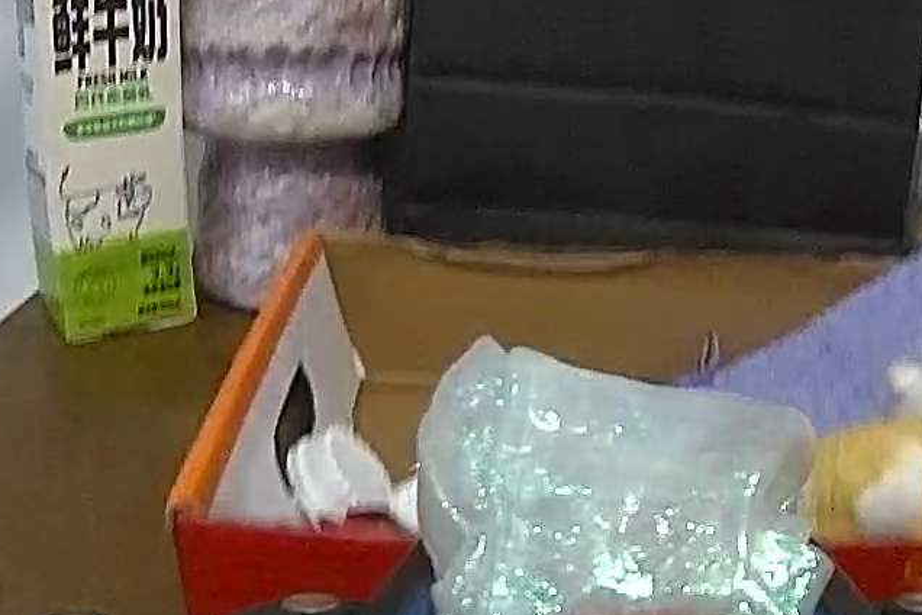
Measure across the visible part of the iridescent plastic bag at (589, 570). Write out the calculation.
Actual span ≈ 4.7 cm
Edges: (435, 570), (827, 570)
Span in pixels = 827 − 435 = 392 px
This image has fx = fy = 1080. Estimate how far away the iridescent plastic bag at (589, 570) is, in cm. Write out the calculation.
Depth = focal length × actual span ÷ span in pixels = 1080 × 4.7 ÷ 392 = 12.9 cm
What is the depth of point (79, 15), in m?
0.44
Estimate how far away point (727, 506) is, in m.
0.13
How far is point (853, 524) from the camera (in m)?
0.30
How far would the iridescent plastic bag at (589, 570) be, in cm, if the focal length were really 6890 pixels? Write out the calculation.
Depth = focal length × actual span ÷ span in pixels = 6890 × 4.7 ÷ 392 = 82.6 cm
